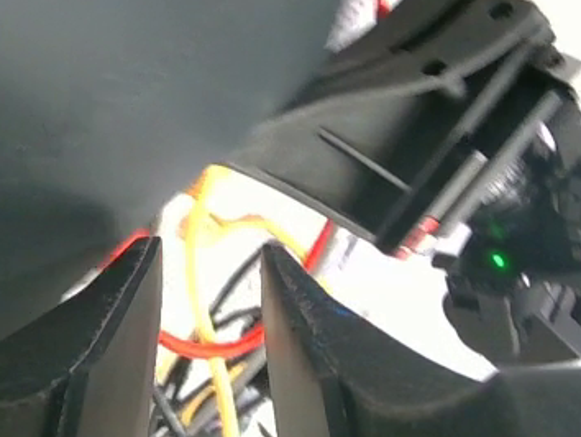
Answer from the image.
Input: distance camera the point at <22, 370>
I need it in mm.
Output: Maybe 71mm.
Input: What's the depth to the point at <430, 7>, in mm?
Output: About 236mm from the camera.
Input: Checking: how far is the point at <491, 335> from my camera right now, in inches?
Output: I'd estimate 13.5in.
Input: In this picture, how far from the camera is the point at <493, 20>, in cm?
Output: Its depth is about 22.5cm.
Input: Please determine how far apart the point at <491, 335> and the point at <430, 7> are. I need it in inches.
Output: They're about 7.1in apart.
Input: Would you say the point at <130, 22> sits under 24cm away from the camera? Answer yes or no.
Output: Yes.
